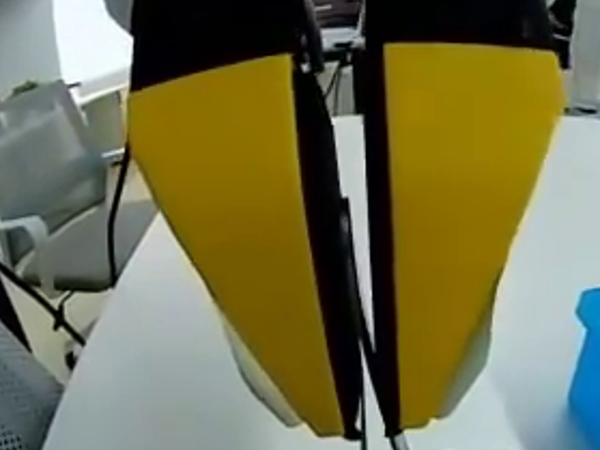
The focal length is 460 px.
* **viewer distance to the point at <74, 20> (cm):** 402.3
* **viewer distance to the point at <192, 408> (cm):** 19.1
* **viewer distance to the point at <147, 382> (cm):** 21.2
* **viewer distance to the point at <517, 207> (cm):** 4.7
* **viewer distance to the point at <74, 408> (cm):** 20.2
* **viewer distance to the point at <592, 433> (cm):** 13.3
